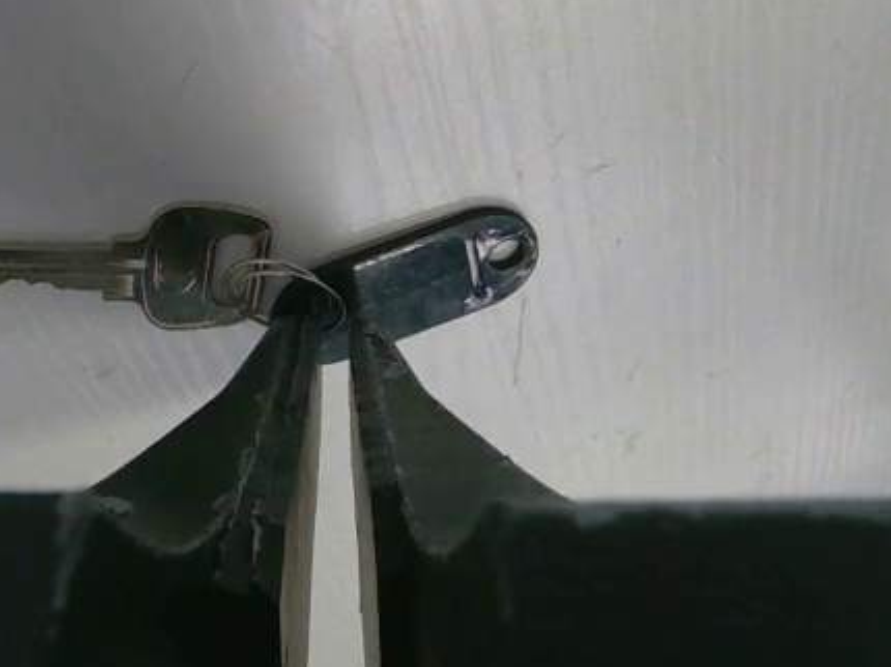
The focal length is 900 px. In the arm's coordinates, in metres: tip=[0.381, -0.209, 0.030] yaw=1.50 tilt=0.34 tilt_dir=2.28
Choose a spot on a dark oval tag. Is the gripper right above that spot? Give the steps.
Dark oval tag: at (448, 268)
Going straight down, the gripper lands at: (321, 295)
Gap right in the picture ≈ 0.022 m
Gap up in the picture ≈ 0.005 m
Picture right, in the arm's axes = (cos(yaw), sin(yaw)) = (cos(1.50), sin(1.50)) = (0.071, 0.997)
Picture up, in the arm's axes = (-sin(yaw), cos(yaw)) = (-0.997, 0.071)
Move = gap right × picture right + gap up × picture up = 0.022 × (0.071, 0.997) + 0.005 × (-0.997, 0.071) = (-0.003, 0.022) m
New position = tip + move = (0.381, -0.209) + (-0.003, 0.022) = (0.378, -0.187) m
Length of the move = √((-0.003)² + 0.022²) = 0.022 m
Lined up (within 0.02 m)? 0.022 ≥ 0.02, so no
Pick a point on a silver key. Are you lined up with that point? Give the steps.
Silver key: at (54, 264)
Going straight down, the gripper lands at: (321, 295)
Gap right in the picture ≈ -0.042 m
Gap up in the picture ≈ 0.015 m
Picture right, in the arm's axes = (cos(yaw), sin(yaw)) = (cos(1.50), sin(1.50)) = (0.071, 0.997)
Picture up, in the arm's axes = (-sin(yaw), cos(yaw)) = (-0.997, 0.071)
Move = gap right × picture right + gap up × picture up = -0.042 × (0.071, 0.997) + 0.015 × (-0.997, 0.071) = (-0.018, -0.041) m
New position = tip + move = (0.381, -0.209) + (-0.018, -0.041) = (0.363, -0.250) m
Length of the move = √((-0.018)² + (-0.041)²) = 0.045 m
Lined up (within 0.02 m)? 0.045 ≥ 0.02, so no
